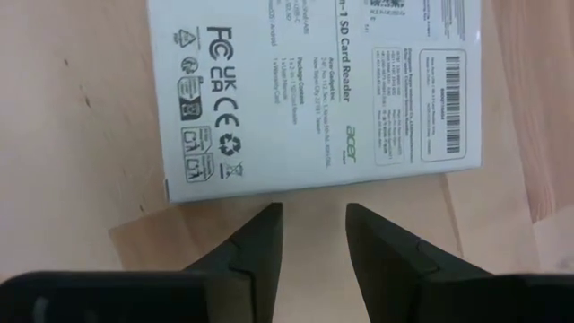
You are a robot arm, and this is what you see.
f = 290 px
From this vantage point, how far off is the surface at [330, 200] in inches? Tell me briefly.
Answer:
Looks like 4.4 inches.
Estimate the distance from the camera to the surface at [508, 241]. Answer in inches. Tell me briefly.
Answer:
Approximately 5.5 inches.
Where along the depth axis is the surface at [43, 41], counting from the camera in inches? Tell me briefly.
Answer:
3.2 inches.
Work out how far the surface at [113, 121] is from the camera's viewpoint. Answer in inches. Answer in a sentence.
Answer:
The camera is 3.5 inches from the surface at [113, 121].
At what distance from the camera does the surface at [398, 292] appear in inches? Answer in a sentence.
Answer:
I'd say 2.7 inches.
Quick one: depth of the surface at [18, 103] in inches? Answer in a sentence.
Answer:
It's about 3.2 inches away.
